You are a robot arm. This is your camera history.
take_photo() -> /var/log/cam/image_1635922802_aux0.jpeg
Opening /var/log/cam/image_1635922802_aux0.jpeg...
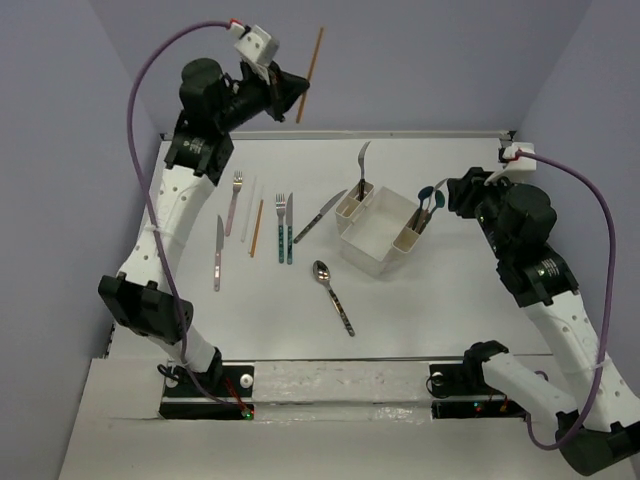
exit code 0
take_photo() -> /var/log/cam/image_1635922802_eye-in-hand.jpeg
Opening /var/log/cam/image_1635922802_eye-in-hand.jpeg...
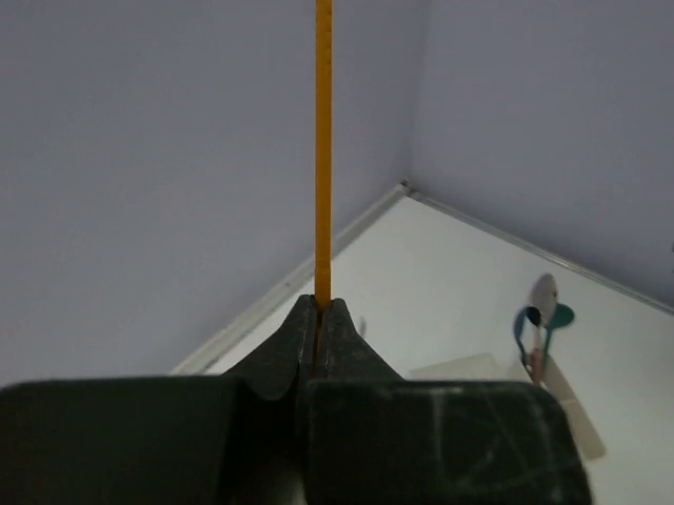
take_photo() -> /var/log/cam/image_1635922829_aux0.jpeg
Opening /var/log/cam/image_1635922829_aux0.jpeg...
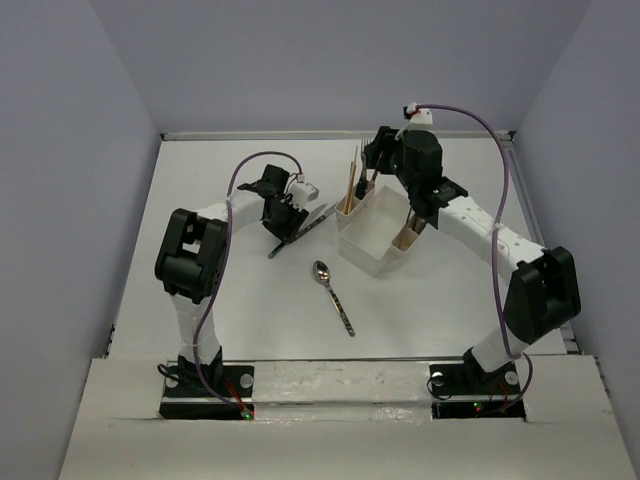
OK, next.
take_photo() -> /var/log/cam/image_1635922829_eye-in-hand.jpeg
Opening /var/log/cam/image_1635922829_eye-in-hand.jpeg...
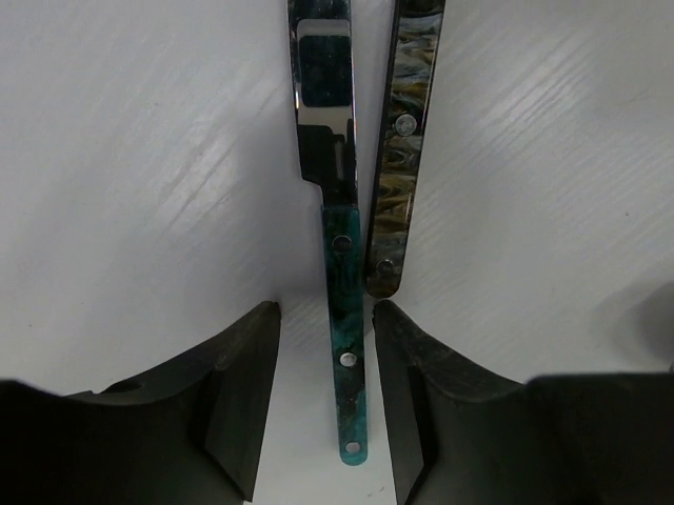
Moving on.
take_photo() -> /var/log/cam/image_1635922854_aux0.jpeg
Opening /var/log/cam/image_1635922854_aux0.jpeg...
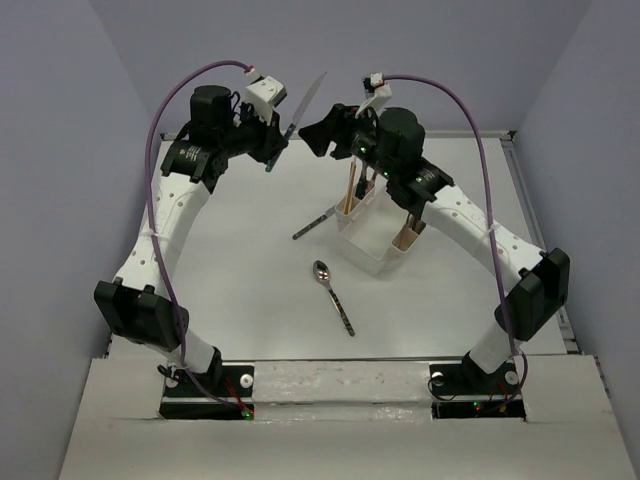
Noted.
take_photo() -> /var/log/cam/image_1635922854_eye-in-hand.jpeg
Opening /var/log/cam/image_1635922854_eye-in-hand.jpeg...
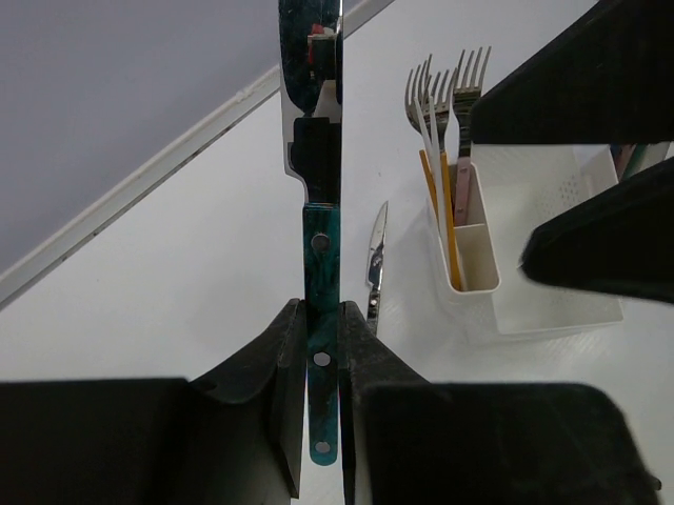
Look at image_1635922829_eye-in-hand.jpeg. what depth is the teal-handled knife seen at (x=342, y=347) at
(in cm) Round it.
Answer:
15 cm
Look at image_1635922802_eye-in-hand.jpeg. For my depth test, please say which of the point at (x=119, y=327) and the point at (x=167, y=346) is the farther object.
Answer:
the point at (x=167, y=346)
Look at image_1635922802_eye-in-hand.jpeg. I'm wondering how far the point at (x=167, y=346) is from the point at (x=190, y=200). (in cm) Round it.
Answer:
24 cm
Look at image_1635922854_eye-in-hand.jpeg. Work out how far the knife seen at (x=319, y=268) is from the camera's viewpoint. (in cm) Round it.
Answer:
14 cm
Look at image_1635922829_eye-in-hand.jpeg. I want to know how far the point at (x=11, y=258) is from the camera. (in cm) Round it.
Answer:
14 cm
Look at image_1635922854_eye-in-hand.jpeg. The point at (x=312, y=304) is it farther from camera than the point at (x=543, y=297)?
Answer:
no
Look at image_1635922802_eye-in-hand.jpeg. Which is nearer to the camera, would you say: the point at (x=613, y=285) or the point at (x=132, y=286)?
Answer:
the point at (x=132, y=286)
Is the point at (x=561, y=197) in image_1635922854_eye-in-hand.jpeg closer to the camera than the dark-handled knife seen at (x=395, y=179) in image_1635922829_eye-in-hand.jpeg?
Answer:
no
